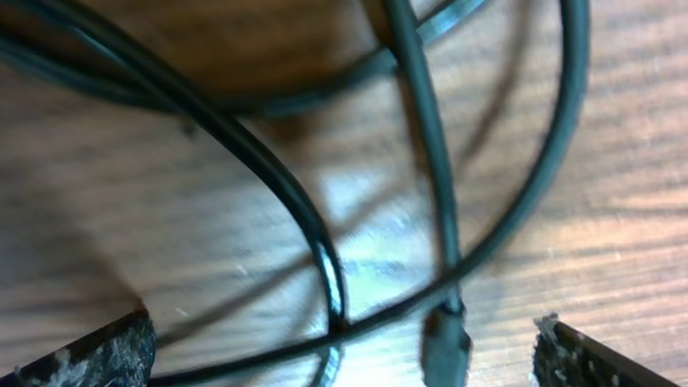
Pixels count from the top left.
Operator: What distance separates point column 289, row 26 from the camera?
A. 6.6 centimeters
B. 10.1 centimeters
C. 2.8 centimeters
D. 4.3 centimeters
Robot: A
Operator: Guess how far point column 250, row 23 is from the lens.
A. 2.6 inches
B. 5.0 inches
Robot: A
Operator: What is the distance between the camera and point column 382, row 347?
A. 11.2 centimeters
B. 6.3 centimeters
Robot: A
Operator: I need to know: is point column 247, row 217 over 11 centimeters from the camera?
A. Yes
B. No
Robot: B
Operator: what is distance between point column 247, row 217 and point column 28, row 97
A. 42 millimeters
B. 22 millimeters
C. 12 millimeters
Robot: A
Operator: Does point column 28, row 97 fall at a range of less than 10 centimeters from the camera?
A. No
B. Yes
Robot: B
